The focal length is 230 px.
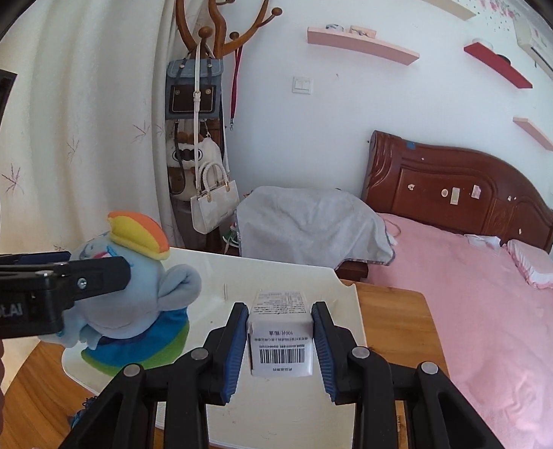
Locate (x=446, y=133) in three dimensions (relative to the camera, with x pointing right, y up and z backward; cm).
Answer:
(84.7, 48.7, -88.3)

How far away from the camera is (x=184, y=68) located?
0.58m

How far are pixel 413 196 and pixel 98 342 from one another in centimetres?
116.4

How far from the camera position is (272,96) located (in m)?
0.98

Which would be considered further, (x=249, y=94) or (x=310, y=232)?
(x=249, y=94)

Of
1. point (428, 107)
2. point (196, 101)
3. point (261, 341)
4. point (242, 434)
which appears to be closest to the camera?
point (261, 341)

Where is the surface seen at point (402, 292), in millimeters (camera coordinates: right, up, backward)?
(251, -130, -401)

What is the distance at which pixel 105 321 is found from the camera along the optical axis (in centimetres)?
11.5

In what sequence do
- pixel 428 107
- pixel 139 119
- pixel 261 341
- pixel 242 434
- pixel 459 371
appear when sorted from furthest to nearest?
pixel 428 107 > pixel 139 119 > pixel 459 371 > pixel 242 434 > pixel 261 341

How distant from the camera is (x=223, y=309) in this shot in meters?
0.34

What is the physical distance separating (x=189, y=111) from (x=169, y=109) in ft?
0.24

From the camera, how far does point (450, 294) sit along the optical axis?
559mm

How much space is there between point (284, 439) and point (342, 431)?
0.216 feet

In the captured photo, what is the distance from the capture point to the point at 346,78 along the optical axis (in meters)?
0.89

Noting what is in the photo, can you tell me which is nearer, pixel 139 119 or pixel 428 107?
pixel 139 119

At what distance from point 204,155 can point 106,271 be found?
73.5 centimetres

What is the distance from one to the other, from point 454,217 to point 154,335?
1.29m

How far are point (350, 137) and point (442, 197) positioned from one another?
0.54 metres

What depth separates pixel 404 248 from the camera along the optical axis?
774mm

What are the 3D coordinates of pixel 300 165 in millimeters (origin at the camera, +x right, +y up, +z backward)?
(112, 286, -1095)

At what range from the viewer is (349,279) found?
765 mm

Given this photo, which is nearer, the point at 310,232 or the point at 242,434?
the point at 242,434

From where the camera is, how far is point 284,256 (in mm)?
743
